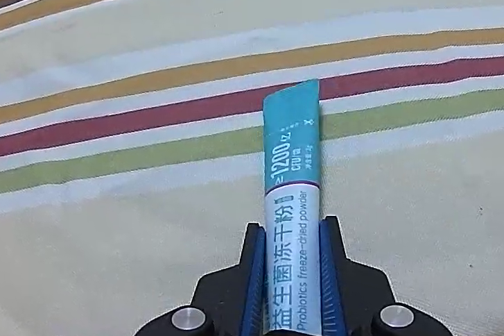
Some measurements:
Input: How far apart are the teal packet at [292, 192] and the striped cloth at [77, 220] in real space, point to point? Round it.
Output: 8 centimeters
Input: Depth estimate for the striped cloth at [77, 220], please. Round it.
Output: 13 centimeters
